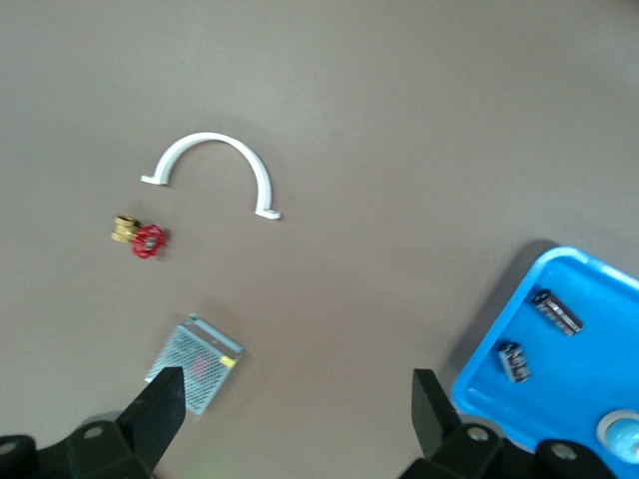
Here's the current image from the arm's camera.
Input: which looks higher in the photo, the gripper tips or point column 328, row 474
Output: In the photo, the gripper tips appear higher than point column 328, row 474.
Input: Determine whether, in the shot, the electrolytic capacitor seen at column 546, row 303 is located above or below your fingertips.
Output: In the shot, the electrolytic capacitor seen at column 546, row 303 is above the fingertips.
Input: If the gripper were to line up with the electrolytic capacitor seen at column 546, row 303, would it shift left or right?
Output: Looks like right.
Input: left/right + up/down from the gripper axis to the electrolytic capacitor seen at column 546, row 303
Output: The gripper should go 11.7 inches to the right and 1.7 inches down.
